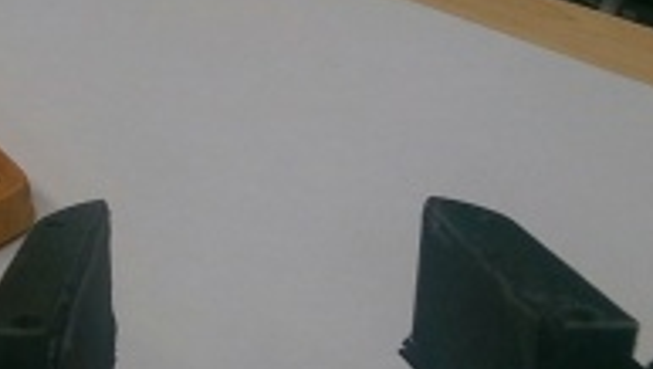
What is the depth value of the surface at (627, 66)? No need to be exact. 15 inches
How far away does the surface at (8, 187) sit from the point where this was shot? No need to be exact. 9 inches
What depth would a depth sensor at the camera report for the surface at (377, 69)? No need to be exact. 13 inches
What's the depth to the surface at (65, 154)? No need to be exact. 11 inches
Work out how far the surface at (116, 5) is from the camera's viewpoint. No need to be exact. 14 inches
